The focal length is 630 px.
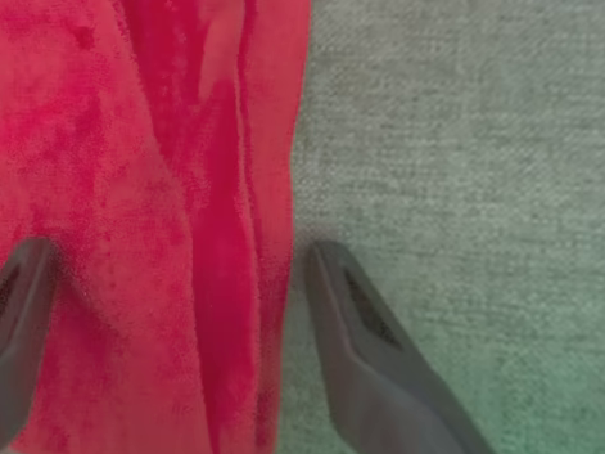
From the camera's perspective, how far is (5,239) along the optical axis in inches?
3.79

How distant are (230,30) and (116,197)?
0.031 meters

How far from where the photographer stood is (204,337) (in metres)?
0.097

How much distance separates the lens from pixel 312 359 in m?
0.099

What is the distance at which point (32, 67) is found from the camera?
0.306 ft

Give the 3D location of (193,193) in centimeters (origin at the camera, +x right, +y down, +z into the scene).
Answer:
(-1.6, -0.5, 9.4)

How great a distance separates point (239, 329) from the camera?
9.6 cm

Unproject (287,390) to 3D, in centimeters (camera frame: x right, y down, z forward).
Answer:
(-0.3, 2.4, 9.9)

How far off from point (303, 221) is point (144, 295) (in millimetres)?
26

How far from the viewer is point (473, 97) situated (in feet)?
0.321

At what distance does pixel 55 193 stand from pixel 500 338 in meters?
0.068

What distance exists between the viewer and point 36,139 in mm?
94

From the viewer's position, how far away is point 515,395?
0.099 metres

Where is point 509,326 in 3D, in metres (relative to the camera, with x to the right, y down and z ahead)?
(0.028, 0.013, 0.098)

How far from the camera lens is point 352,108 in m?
0.098

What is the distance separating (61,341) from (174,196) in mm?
30

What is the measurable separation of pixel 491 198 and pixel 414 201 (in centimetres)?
1.0
